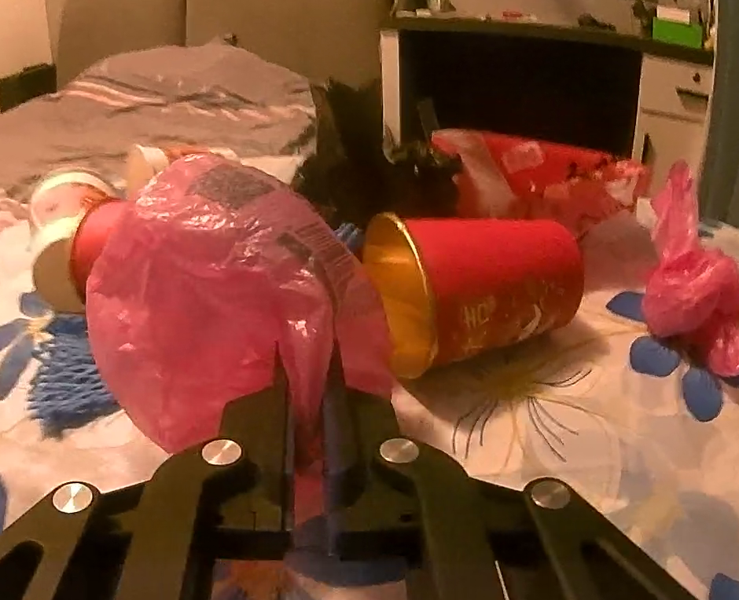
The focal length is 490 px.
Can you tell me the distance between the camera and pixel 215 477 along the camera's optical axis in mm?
70

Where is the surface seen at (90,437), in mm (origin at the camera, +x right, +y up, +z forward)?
(-109, -59, 168)

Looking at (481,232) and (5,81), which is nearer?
(481,232)

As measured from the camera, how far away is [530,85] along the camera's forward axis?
4.405 ft

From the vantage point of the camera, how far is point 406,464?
7.8cm

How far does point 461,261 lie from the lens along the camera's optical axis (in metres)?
0.17

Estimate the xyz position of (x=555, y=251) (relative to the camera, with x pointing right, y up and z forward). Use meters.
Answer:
(0.079, 0.019, 0.196)

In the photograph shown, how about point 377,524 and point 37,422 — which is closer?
point 377,524

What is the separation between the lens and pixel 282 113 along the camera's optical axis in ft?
4.21

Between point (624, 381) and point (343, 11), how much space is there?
5.242 ft

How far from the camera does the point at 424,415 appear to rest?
0.601 feet

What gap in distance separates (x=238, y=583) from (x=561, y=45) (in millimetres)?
1476

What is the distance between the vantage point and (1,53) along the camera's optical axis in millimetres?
1879

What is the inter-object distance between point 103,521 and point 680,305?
23.9cm

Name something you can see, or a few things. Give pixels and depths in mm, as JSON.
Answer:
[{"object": "pink bag", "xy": [213, 293], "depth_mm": 108}]

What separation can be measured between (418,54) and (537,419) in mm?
1389

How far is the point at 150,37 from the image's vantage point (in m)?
1.69

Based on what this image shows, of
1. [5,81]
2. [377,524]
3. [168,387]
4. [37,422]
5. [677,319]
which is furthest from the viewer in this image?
[5,81]
